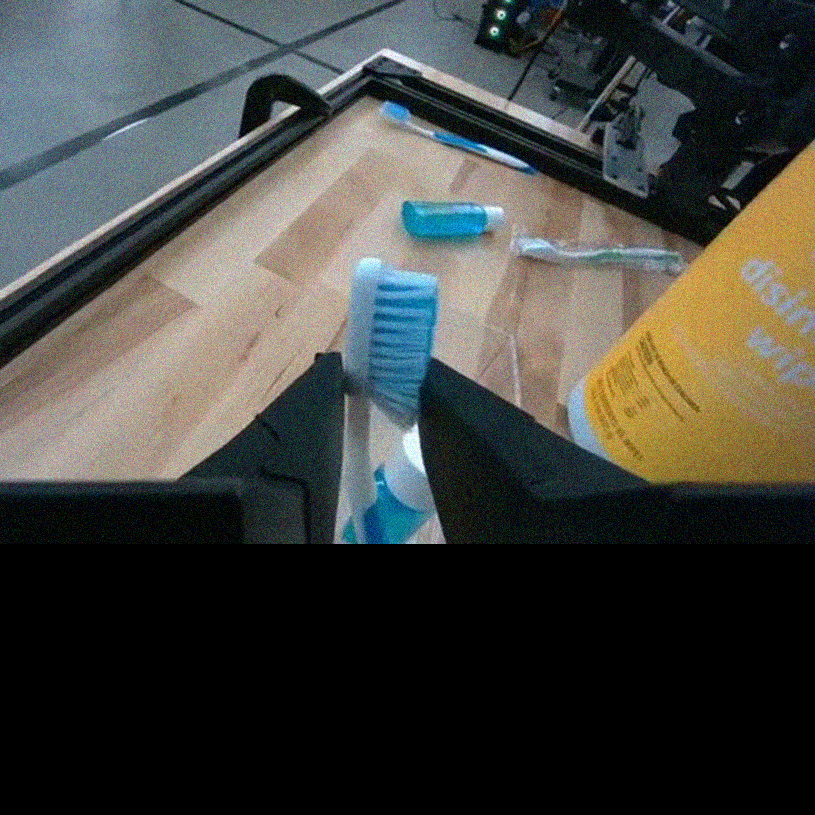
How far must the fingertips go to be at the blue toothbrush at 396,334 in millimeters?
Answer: approx. 12 mm
